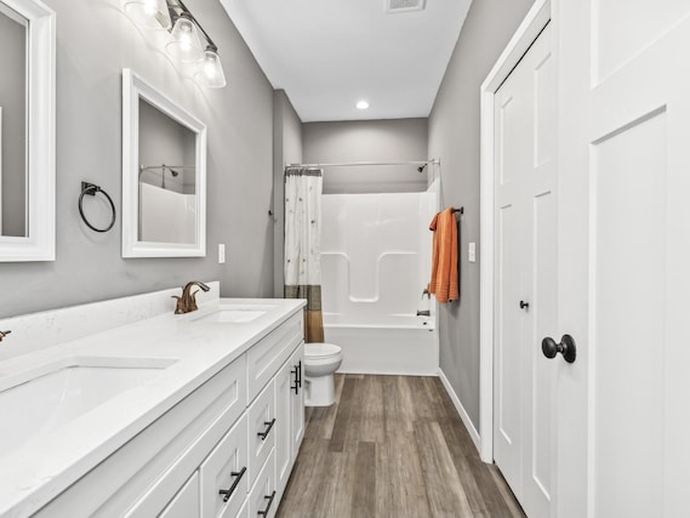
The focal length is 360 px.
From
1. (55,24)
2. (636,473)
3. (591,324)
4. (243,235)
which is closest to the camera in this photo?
(636,473)

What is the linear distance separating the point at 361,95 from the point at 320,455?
2.95 meters

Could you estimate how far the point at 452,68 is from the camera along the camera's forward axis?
264cm

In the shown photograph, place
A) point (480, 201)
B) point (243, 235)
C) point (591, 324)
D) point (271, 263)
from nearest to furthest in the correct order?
point (591, 324)
point (480, 201)
point (243, 235)
point (271, 263)

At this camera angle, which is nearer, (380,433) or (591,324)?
(591,324)

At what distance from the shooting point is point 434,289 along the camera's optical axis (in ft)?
8.68

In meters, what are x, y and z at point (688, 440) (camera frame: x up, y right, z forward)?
(-0.28, 0.53, 0.57)

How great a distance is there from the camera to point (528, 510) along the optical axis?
1.48m

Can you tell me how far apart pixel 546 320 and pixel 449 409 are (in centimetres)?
149

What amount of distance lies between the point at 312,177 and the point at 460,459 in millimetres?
2367

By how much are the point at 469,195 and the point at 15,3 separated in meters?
2.07

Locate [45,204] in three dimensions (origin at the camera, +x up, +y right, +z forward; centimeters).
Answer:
(15, -80, 96)

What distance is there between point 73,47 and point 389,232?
3105 mm

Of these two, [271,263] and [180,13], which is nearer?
[180,13]

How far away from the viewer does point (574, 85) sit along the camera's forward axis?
0.90 meters

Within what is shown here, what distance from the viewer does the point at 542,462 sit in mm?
1337

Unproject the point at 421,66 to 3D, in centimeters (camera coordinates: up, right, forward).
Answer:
(150, 59, 284)

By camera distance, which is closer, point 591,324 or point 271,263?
point 591,324

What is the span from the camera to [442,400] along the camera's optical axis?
8.85 ft

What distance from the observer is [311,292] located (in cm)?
313

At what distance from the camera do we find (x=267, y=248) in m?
3.02

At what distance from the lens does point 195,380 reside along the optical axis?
2.45ft

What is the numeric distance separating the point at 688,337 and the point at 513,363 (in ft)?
3.72
